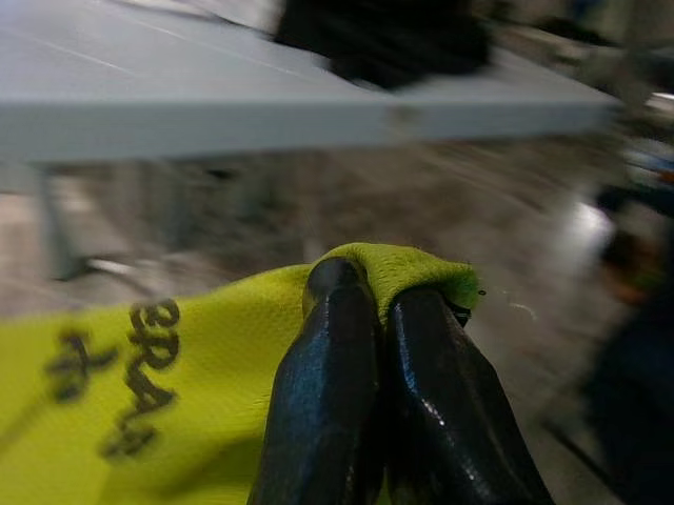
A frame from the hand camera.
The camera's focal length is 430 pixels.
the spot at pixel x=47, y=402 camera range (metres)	0.13
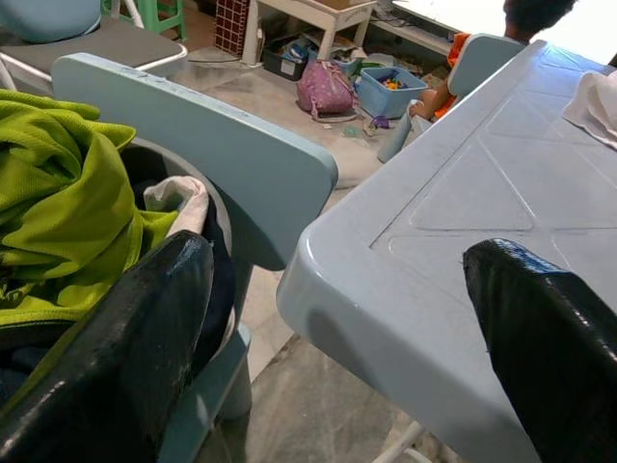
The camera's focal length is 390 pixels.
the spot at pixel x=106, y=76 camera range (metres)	0.45
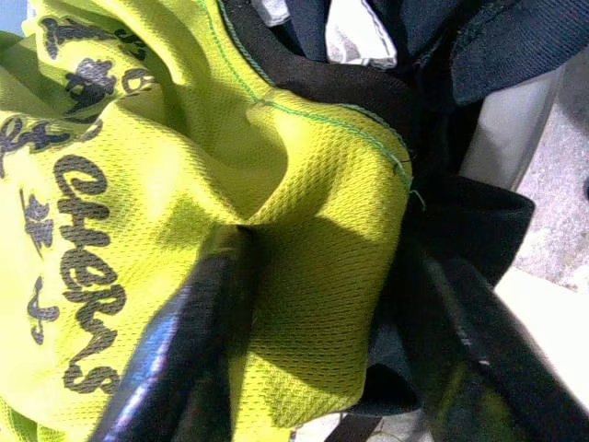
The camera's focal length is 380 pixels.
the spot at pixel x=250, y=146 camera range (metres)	0.11
